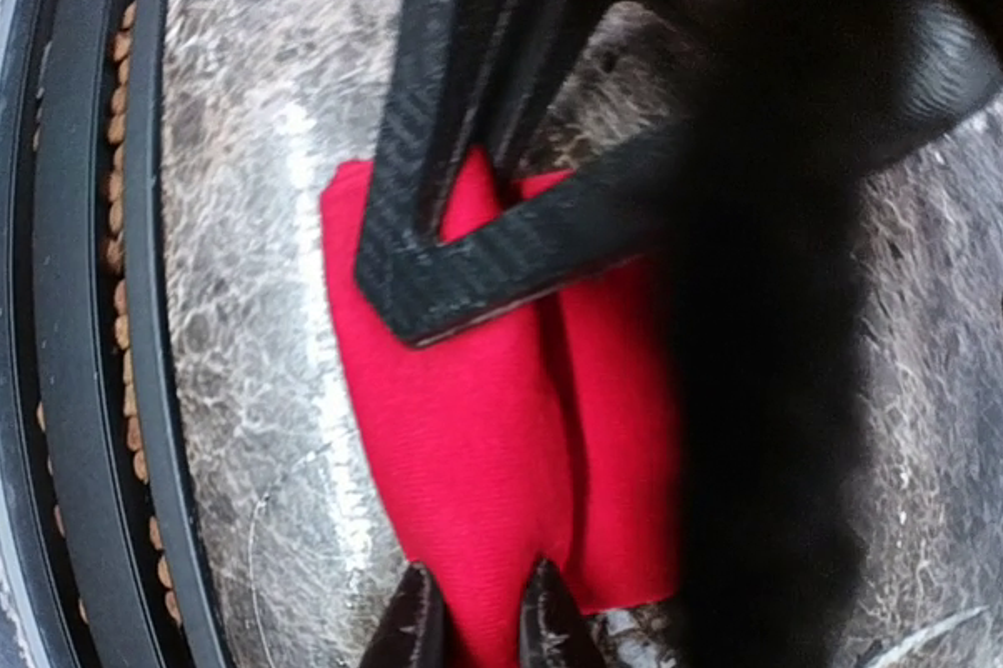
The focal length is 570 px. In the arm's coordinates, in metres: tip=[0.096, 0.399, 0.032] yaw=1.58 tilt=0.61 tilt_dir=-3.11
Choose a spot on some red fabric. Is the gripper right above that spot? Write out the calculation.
Red fabric: at (520, 437)
Spot straight below the gripper: (484, 593)
Gap right in the image ≈ 0.004 m
Gap up in the image ≈ 0.023 m
Image right, in the arm's axes = (cos(yaw), sin(yaw)) = (cos(1.58), sin(1.58)) = (-0.009, 1.000)
Image up, in the arm's axes = (-sin(yaw), cos(yaw)) = (-1.000, -0.009)
Move = gap right · image right + gap up · image up = 0.004 · (-0.009, 1.000) + 0.023 · (-1.000, -0.009) = (-0.023, 0.004) m
New position = tip + move = (0.096, 0.399) + (-0.023, 0.004) = (0.073, 0.403) m
Length of the move = √((-0.023)² + 0.004²) = 0.023 m
Lined up (within 0.02 m)? 0.023 ≥ 0.02, so no
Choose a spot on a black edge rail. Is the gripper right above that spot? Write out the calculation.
Black edge rail: at (150, 342)
Spot straight below the gripper: (484, 593)
Gap right in the image ≈ -0.070 m
Gap up in the image ≈ 0.040 m
Image right, in the arm's axes = (cos(yaw), sin(yaw)) = (cos(1.58), sin(1.58)) = (-0.009, 1.000)
Image up, in the arm's axes = (-sin(yaw), cos(yaw)) = (-1.000, -0.009)
Move = gap right · image right + gap up · image up = -0.070 · (-0.009, 1.000) + 0.040 · (-1.000, -0.009) = (-0.039, -0.070) m
New position = tip + move = (0.096, 0.399) + (-0.039, -0.070) = (0.057, 0.329) m
Length of the move = √((-0.039)² + (-0.070)²) = 0.080 m
Lined up (within 0.02 m)? 0.080 ≥ 0.02, so no
